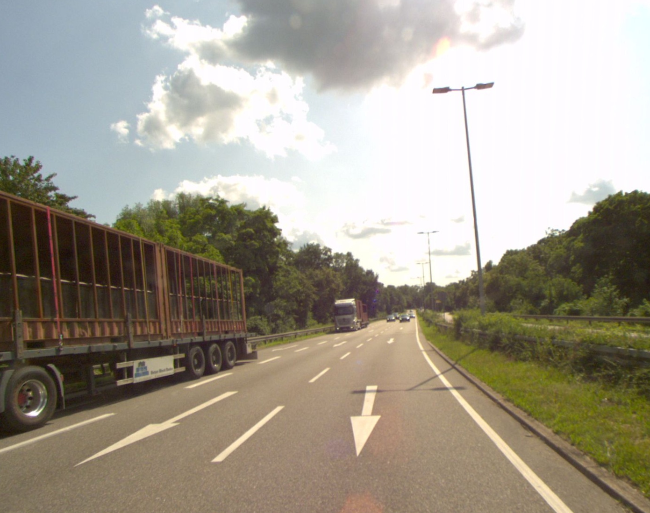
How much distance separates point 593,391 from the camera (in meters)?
6.50

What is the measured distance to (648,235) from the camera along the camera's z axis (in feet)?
176

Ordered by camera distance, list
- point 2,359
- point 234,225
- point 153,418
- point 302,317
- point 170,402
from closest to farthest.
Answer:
point 2,359 → point 153,418 → point 170,402 → point 234,225 → point 302,317

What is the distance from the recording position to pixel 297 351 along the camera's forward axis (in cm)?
2362

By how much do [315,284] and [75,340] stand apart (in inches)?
2264

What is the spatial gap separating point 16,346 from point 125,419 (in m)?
2.16

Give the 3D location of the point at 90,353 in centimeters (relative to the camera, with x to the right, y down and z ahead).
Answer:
(-468, 200, 894)

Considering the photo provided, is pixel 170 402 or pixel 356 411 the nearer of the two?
pixel 356 411

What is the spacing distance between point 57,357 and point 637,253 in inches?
2779

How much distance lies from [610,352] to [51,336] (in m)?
9.70

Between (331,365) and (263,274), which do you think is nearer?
(331,365)

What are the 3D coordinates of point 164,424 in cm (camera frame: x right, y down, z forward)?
(-280, 298, 748)

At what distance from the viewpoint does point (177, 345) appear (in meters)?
12.0

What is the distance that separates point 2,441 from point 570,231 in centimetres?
8416

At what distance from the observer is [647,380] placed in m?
5.47

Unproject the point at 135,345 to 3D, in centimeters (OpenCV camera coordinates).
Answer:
(-439, 216, 1033)

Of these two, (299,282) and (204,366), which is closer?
(204,366)

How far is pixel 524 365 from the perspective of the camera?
33.0 ft

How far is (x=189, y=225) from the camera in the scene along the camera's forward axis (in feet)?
140

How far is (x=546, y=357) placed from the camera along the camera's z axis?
8758 millimetres

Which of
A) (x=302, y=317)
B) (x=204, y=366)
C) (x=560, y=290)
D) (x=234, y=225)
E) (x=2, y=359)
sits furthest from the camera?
(x=302, y=317)

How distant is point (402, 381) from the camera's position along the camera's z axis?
1037 cm

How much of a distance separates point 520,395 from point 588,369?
4.91 feet
